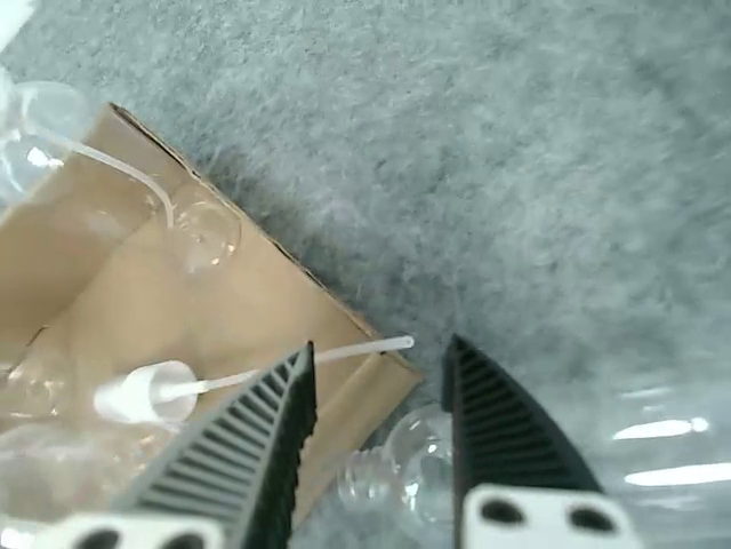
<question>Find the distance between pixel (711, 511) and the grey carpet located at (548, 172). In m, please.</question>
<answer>0.118 m</answer>
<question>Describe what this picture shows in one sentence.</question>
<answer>A gripper with two dark ridged fingers hovers over a cardboard box holding clear plastic bottles and a white cap with a thin tube, all on a fuzzy grey surface.</answer>
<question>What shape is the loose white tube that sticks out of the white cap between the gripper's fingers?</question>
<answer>Long, thin and nearly straight</answer>
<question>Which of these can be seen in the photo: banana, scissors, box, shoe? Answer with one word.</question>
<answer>Box</answer>
